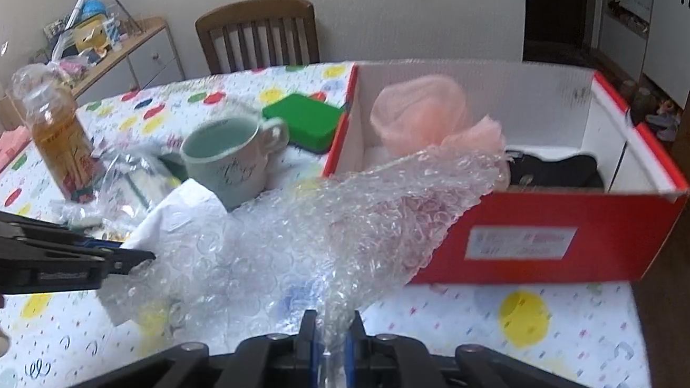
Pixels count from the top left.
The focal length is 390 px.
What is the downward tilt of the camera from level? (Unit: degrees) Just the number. 41
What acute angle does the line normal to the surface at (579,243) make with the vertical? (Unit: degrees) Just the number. 87
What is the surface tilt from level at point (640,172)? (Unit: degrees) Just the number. 89
